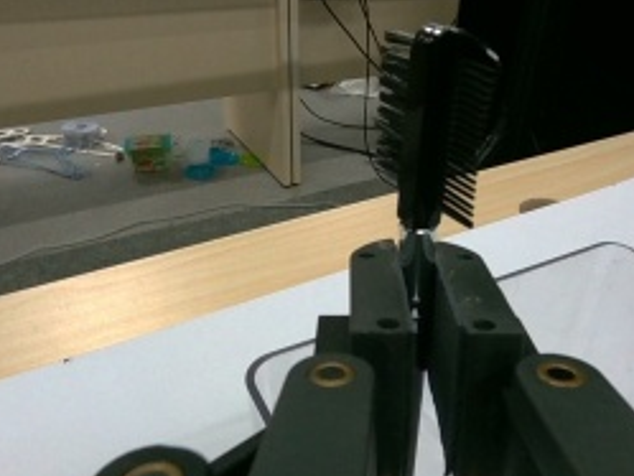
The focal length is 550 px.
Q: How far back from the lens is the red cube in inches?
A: Not in frame.
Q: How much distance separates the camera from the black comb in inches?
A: Approximately 4 inches.
